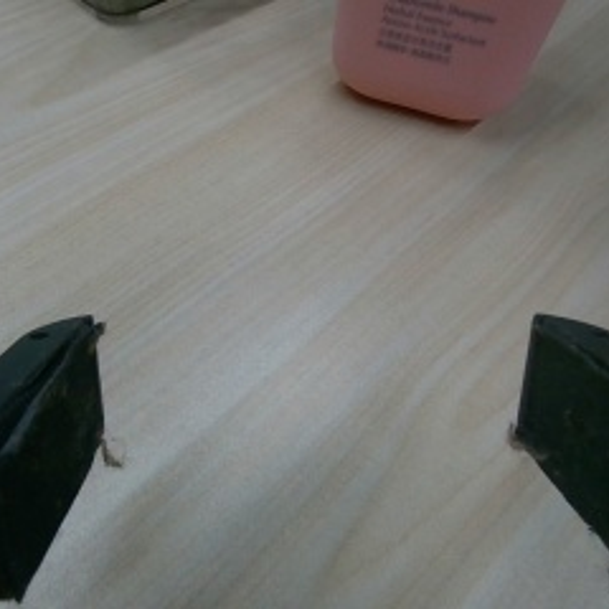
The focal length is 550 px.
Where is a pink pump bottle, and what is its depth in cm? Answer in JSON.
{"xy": [435, 57], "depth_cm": 18.2}
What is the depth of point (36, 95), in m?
0.199
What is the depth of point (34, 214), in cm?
16.8
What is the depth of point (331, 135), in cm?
19.9
